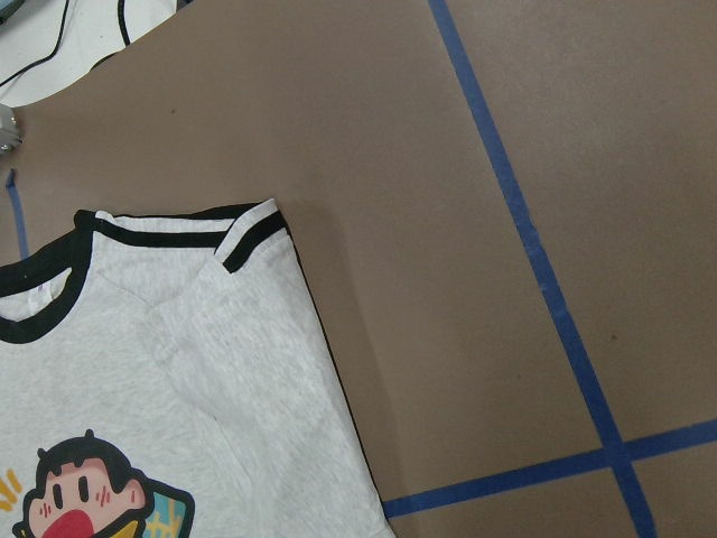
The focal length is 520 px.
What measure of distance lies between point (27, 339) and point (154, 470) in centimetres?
17.0

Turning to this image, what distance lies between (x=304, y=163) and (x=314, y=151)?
0.011 m

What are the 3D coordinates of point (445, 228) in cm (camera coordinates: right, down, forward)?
(5.3, -2.4, 31.9)

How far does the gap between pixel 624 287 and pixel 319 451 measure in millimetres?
197

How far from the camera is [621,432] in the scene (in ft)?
0.890

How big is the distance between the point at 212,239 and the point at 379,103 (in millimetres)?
154

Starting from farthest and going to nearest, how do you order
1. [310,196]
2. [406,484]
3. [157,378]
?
[157,378], [310,196], [406,484]

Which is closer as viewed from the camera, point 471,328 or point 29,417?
point 471,328

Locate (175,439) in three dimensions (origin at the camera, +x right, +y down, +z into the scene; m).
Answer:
(-0.133, 0.125, 0.374)

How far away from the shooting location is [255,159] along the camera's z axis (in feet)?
1.239

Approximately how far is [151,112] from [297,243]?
0.179 m

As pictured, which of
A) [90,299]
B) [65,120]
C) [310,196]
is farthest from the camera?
[65,120]

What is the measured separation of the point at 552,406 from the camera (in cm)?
28.5

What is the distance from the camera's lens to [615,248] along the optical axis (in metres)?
0.283

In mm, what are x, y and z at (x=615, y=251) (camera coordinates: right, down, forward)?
(139, -9, 283)

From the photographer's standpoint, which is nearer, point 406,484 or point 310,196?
point 406,484

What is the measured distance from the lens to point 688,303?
0.267m

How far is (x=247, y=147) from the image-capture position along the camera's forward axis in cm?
38.2

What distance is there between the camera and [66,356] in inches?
16.62

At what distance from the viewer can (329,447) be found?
31.1 centimetres

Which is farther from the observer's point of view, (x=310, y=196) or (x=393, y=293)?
(x=310, y=196)

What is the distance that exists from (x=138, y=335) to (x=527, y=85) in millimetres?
327

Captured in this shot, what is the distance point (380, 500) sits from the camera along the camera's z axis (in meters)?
0.310
